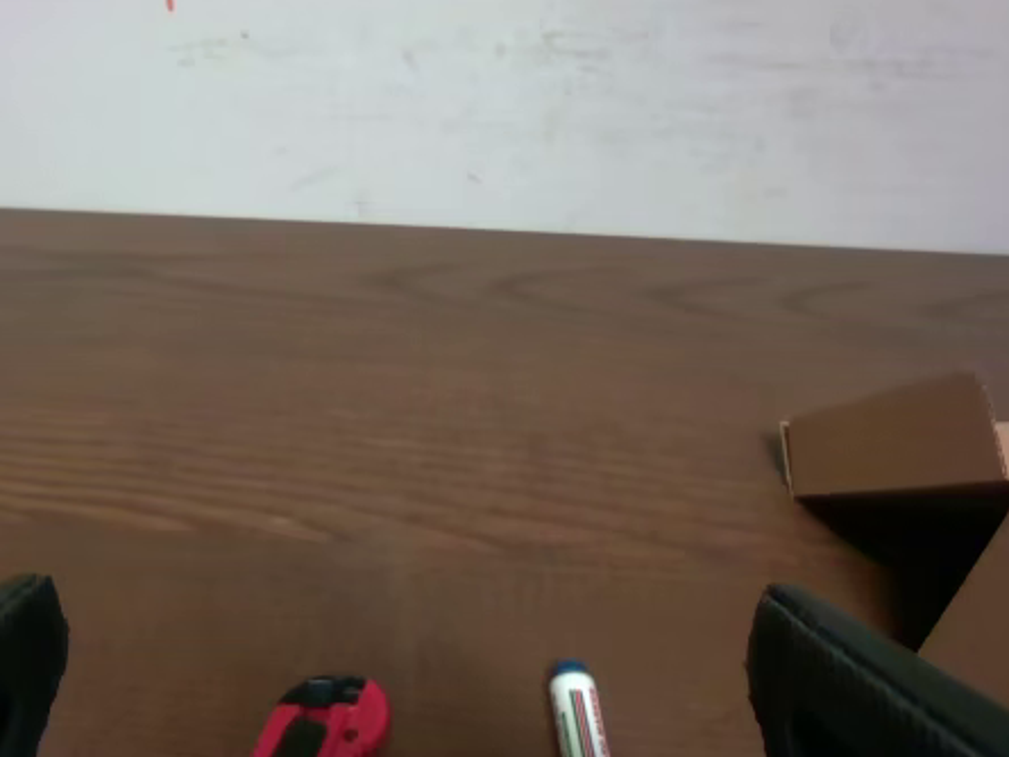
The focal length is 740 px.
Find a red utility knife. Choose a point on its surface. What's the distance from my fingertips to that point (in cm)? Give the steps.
Where the fingertips would meet: pixel (393, 620), depth ≈ 9.5 cm
Red utility knife: pixel (327, 728), depth ≈ 23.9 cm
Ahead = object depth - fingertip depth = 23.9 - 9.5 = 14.4 cm
Right of the fingertips ≈ -2.3 cm
Down from the fingertips ≈ 8.7 cm
Straight-line distance = √(ahead² + right² + down²) = √(14.4² + (-2.3)² + 8.7²) = 17.0 cm
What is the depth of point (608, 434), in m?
0.390
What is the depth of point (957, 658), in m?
0.243
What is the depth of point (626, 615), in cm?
29.4
